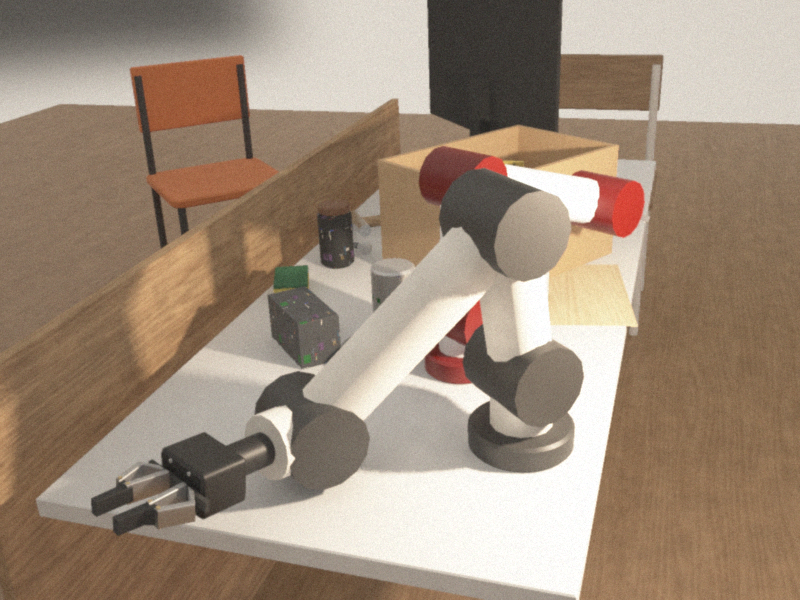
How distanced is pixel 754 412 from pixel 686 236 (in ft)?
4.755

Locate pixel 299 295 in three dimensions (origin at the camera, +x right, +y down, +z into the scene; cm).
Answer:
(-16.4, -0.7, 144.6)

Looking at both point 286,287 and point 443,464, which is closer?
point 443,464

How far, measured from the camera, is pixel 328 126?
5.987m

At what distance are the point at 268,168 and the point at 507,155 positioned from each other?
64.13 inches

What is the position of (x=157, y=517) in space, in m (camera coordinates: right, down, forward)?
(-0.246, 0.221, 0.900)

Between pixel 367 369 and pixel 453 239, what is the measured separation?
0.593ft

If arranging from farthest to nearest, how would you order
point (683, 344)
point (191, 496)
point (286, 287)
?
point (683, 344) > point (286, 287) > point (191, 496)

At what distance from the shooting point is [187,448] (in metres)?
0.977

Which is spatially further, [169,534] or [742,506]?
[742,506]

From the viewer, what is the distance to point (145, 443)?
3.939 ft

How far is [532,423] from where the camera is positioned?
1.080 m

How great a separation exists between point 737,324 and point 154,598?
7.216 ft

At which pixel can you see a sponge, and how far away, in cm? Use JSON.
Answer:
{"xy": [290, 278], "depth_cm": 164.2}

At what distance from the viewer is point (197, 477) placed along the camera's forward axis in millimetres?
934

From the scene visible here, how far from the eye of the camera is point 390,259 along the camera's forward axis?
1.490m

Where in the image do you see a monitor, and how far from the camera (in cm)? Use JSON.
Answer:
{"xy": [495, 63], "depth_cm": 202.3}

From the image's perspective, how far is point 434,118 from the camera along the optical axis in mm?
6087

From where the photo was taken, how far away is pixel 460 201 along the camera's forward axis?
3.329 feet
